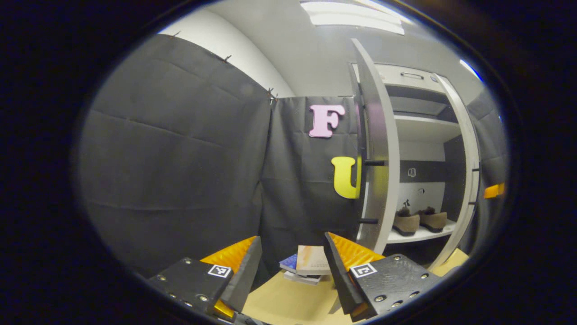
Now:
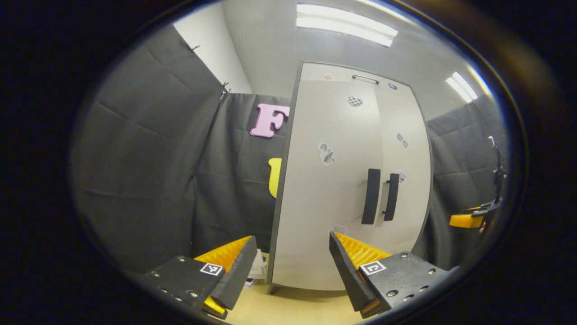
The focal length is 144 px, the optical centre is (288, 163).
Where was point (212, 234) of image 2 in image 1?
[278, 235]
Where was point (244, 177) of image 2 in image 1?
[310, 178]
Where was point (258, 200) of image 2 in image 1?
[325, 199]
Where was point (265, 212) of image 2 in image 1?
[334, 210]
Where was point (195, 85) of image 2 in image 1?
[242, 94]
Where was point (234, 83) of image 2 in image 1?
[278, 88]
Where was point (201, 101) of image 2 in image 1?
[252, 110]
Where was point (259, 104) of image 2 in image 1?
[312, 106]
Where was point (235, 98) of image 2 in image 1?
[285, 103]
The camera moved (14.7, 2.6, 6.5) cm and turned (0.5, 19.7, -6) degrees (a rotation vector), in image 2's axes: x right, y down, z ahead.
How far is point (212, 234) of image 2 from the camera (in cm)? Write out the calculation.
In image 1: (278, 235)
Lens distortion: too large to triangulate
Depth by eye ~ 121.4 cm
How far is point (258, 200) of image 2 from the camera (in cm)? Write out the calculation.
In image 1: (325, 199)
Lens distortion: too large to triangulate
Depth by eye ~ 135.7 cm
